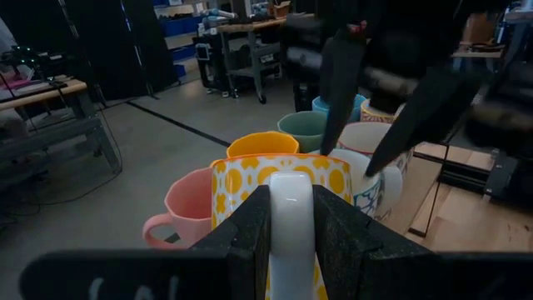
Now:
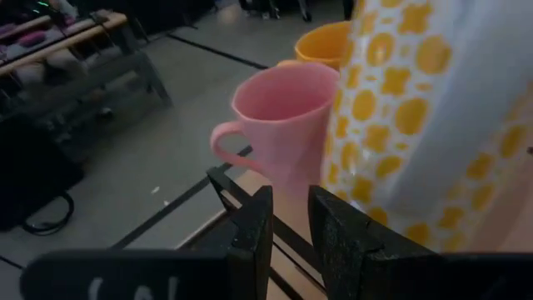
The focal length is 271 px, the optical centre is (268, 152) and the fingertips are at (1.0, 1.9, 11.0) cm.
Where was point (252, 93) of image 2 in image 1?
[182, 193]
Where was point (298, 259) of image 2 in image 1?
out of view
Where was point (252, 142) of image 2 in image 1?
[179, 234]
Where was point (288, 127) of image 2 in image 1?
[205, 224]
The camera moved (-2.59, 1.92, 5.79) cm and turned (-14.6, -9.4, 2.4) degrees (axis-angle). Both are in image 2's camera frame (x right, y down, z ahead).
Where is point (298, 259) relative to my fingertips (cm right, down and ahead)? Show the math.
Match in image 1: out of view, so can't triangulate
Depth by eye ≈ 18.9 cm
Right of the camera = (x − centre x) × depth ÷ focal length = (298 − 268) × 18.9 ÷ 271 = 2.1 cm
Down from the camera = (y − centre y) × depth ÷ focal length = (259 − 152) × 18.9 ÷ 271 = 7.5 cm
From the fingertips = (right, down, depth) − fingertips = (2.1, 7.5, 18.9) − (1.0, 1.9, 11.0) = (1.1, 5.6, 7.9) cm
Would the fingertips close on that exact spot? no
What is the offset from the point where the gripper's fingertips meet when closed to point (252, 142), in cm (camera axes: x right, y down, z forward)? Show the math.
Match in image 1: (179, 234)
Lens distortion: small
With the camera's turn undone = (179, 234) rotated by (14.6, 9.4, -2.4) degrees = (231, 163)
Parallax in x = 231 − 252 = -21 px
Pixels from centre = 231 − 268 = -37 px
Depth = (focal length × move right − pixels from centre × move ahead) ÷ parallax = (271 × (-2.59) − (-37) × 5.79) ÷ (-21) = (-701.89 − (-214.23)) ÷ (-21) = -487.66 ÷ (-21) = 23.2 cm
Right of the camera = (x − centre x) × depth ÷ focal length = (252 − 268) × 23.2 ÷ 271 = -1.4 cm
Down from the camera = (y − centre y) × depth ÷ focal length = (142 − 152) × 23.2 ÷ 271 = -0.9 cm
From the fingertips = (right, down, depth) − fingertips = (-1.4, -0.9, 23.2) − (1.0, 1.9, 11.0) = (-2.4, -2.8, 12.2) cm
Would the fingertips close on that exact spot? no
